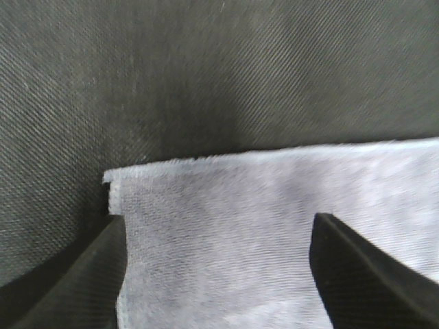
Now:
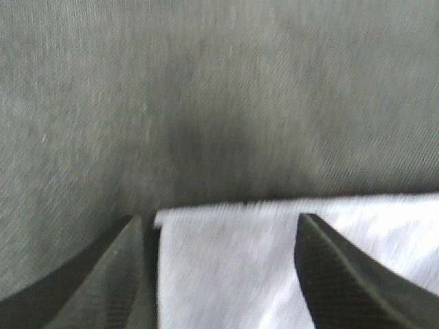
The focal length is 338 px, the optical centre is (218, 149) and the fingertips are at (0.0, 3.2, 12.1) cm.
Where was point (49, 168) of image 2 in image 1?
[31, 118]
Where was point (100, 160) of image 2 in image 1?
[85, 112]
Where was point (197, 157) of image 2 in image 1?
[185, 113]
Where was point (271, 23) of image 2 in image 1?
out of view
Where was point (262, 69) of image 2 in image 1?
[254, 25]
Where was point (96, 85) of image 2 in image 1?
[81, 34]
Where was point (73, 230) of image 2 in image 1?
[58, 180]
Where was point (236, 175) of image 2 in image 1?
[225, 132]
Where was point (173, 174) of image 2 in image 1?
[160, 129]
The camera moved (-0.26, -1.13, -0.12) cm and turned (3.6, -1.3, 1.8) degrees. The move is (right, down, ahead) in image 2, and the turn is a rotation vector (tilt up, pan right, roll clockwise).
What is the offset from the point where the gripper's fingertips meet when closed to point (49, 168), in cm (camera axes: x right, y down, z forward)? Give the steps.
In image 1: (31, 118)
Lens distortion: small
Corrected for the turn = (31, 118) rotated by (-3.6, 1.3, -1.8) degrees = (41, 145)
Shift in y = 145 - 168 = -23 px
Pixels from centre = 145 - 149 = -4 px
Depth = (focal length * move down - pixels from centre * move ahead) / shift = (338 * (-1.13) - (-4) * (-0.12)) / (-23) = (-381.94 - 0.48) / (-23) = -382.42 / (-23) = 16.6 cm
Right of the camera = (x - centre x) * depth / focal length = (49 - 218) * 16.6 / 338 = -8.3 cm
Down from the camera = (y - centre y) * depth / focal length = (168 - 149) * 16.6 / 338 = 0.9 cm
From the fingertips = (right, down, depth) - fingertips = (-8.3, 0.9, 16.6) - (0.0, 3.2, 12.1) = (-8.3, -2.3, 4.5) cm
Between the fingers? no
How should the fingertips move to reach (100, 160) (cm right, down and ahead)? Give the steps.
In image 1: (85, 112)
Lens distortion: small
Corrected for the turn = (85, 112) rotated by (-3.6, 1.3, -1.8) degrees = (94, 138)
Shift in y = 138 - 160 = -22 px
Pixels from centre = 138 - 149 = -11 px
Depth = (focal length * move down - pixels from centre * move ahead) / shift = (338 * (-1.13) - (-11) * (-0.12)) / (-22) = (-381.94 - 1.32) / (-22) = -383.26 / (-22) = 17.4 cm
Right of the camera = (x - centre x) * depth / focal length = (100 - 218) * 17.4 / 338 = -6.1 cm
Down from the camera = (y - centre y) * depth / focal length = (160 - 149) * 17.4 / 338 = 0.6 cm
From the fingertips = (right, down, depth) - fingertips = (-6.1, 0.6, 17.4) - (0.0, 3.2, 12.1) = (-6.1, -2.6, 5.3) cm
Between the fingers? no
